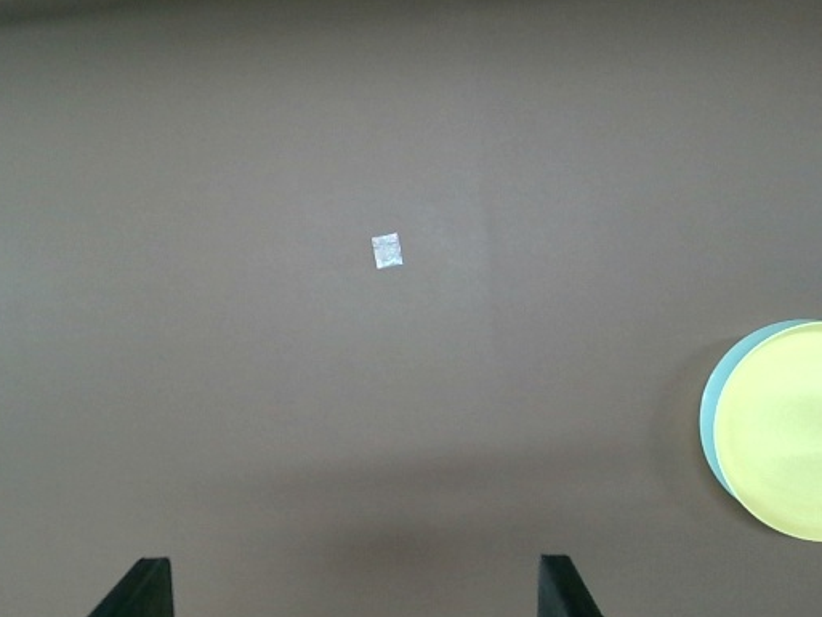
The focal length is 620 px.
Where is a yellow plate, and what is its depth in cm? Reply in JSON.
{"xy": [808, 428], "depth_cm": 53.7}
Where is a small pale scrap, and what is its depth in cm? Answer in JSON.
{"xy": [386, 244], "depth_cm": 56.4}
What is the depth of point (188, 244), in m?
0.575
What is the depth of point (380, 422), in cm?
56.7
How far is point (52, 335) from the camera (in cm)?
58.5
